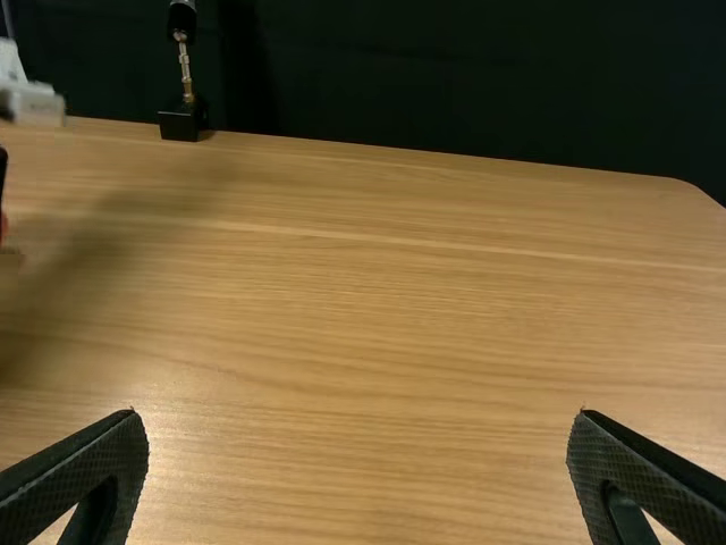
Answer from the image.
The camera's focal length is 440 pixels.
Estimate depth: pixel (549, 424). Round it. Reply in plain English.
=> It's about 27 cm away.
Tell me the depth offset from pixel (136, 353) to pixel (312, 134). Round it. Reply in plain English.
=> 44 cm behind.
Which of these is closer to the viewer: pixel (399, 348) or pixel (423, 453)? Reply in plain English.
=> Pixel (423, 453) is closer to the camera.
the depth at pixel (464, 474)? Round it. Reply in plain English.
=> Roughly 24 cm.
